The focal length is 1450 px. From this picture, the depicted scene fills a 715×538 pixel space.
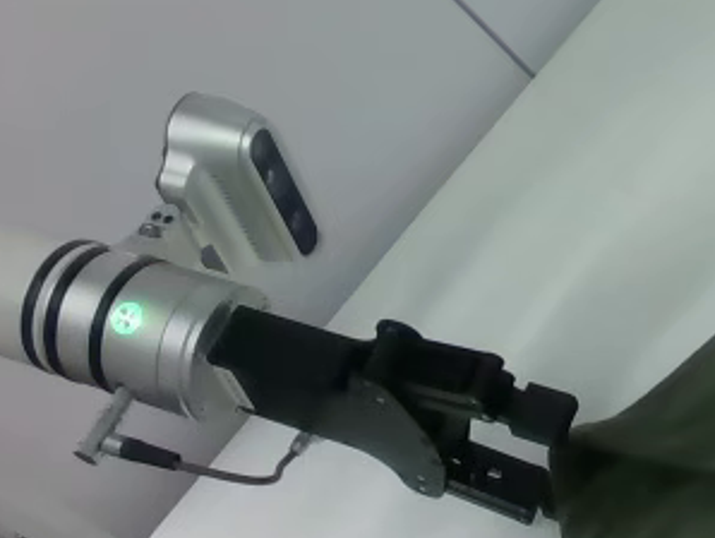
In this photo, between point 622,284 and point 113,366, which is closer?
point 113,366

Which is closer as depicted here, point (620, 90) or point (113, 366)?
point (113, 366)

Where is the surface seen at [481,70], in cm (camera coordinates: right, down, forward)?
(8.1, -13.1, 95.7)

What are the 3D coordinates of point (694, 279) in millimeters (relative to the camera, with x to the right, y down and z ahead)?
(141, 5, 598)

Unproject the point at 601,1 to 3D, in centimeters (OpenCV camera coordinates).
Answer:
(16.0, -17.6, 94.2)

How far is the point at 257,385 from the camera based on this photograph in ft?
1.755

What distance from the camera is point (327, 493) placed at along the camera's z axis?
75.0cm

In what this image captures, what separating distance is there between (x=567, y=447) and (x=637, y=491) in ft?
0.130

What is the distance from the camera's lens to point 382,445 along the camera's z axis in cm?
54.7

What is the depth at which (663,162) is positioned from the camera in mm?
697

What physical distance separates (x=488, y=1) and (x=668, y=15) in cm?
15.8

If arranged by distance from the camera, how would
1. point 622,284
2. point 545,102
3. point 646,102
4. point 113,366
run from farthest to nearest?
point 545,102 → point 646,102 → point 622,284 → point 113,366

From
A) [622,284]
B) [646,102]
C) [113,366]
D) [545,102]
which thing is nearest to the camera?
[113,366]

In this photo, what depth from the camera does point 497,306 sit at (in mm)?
738

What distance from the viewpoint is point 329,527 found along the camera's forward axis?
72.0cm

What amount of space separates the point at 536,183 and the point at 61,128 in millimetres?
292

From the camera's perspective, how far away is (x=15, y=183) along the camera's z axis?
896 millimetres

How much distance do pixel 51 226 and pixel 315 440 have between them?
8.74 inches

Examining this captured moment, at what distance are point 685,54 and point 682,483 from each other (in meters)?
0.343

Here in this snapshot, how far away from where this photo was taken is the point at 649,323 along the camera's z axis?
60.5 cm

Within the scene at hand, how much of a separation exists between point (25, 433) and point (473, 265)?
31.0cm

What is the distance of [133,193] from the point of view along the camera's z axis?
913 millimetres
